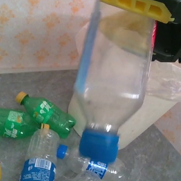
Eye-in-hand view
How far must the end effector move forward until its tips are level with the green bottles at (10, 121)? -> 25.8 cm
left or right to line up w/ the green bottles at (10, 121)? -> Left
